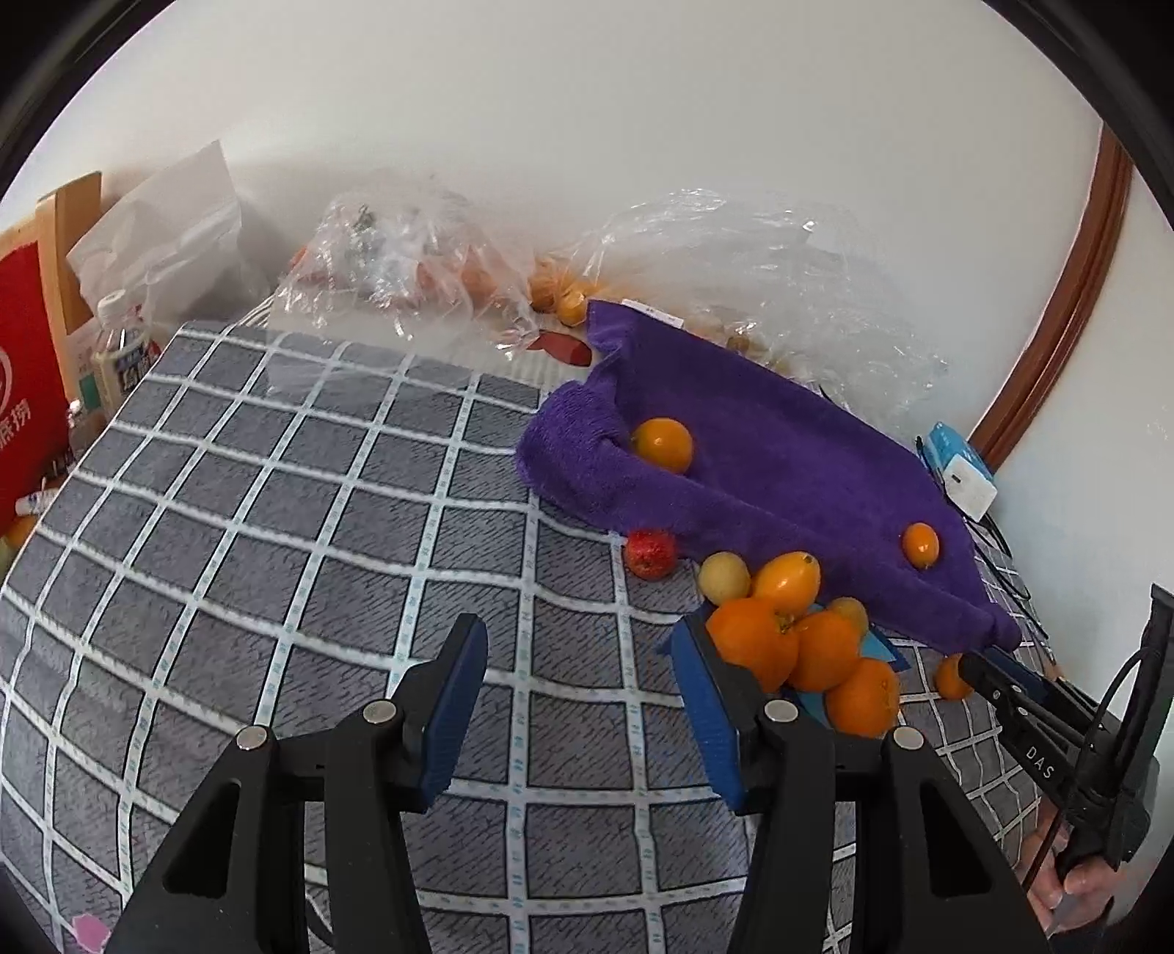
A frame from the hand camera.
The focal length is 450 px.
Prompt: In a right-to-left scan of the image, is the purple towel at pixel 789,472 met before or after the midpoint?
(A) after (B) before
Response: (B)

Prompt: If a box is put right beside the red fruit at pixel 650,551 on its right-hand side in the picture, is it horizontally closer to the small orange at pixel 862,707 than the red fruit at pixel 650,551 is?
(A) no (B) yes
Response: (B)

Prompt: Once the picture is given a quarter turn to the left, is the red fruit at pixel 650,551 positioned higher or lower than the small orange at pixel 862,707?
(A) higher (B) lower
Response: (B)

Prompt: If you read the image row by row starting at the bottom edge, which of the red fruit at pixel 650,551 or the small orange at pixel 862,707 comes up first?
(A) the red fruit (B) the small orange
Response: (B)

